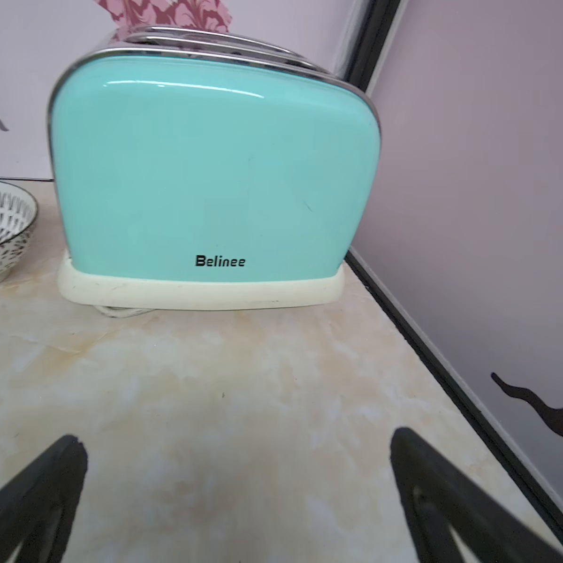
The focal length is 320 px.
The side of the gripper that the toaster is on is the left.
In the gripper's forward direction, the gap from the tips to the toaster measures 0.161 m.
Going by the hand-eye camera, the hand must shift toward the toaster up.
